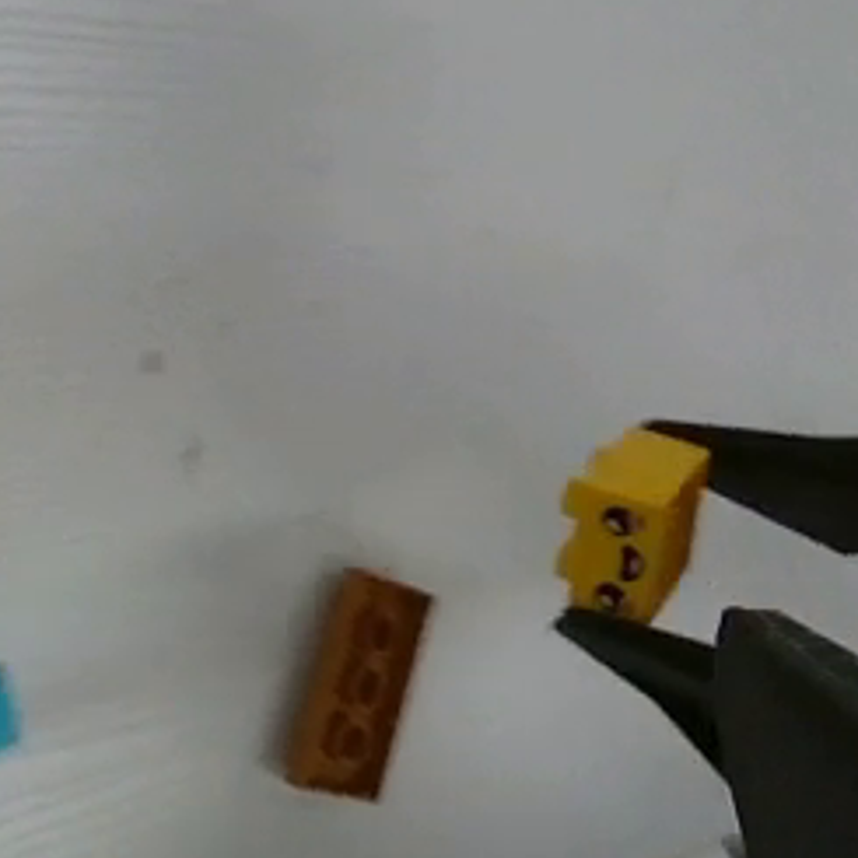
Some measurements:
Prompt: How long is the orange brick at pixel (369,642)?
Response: 0.06 m.

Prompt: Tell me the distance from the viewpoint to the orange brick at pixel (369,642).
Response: 0.39 m.

